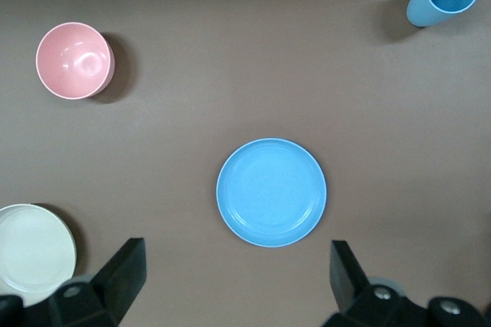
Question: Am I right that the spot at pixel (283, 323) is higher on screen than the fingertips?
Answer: no

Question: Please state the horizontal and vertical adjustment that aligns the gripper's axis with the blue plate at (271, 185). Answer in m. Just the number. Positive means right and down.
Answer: (+0.033, +0.085)

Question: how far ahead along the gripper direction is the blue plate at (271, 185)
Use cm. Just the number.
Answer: 41.3

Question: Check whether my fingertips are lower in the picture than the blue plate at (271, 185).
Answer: yes

